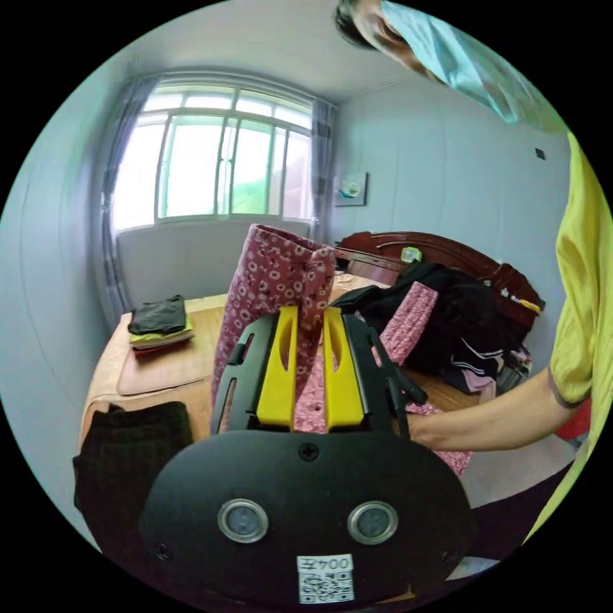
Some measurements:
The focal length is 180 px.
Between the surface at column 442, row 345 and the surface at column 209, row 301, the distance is 1.3 m.
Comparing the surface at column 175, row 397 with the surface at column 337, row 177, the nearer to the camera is the surface at column 175, row 397.
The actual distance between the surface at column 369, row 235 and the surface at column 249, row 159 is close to 1.7 m.
